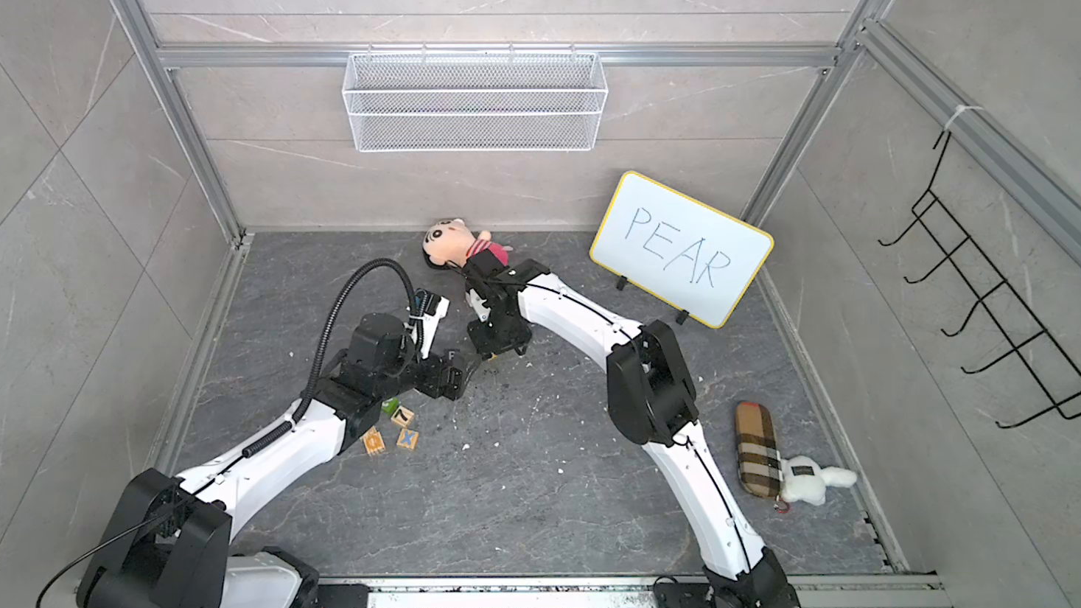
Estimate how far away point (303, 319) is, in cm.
108.2
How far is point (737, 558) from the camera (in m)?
0.648
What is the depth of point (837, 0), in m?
0.882
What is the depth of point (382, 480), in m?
0.876
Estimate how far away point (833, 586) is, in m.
0.788
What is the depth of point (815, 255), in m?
1.070
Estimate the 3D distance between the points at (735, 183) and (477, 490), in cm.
85.2
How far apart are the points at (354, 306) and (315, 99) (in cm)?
40.9
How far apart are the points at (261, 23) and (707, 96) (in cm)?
81.5
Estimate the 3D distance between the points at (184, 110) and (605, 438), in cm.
97.1
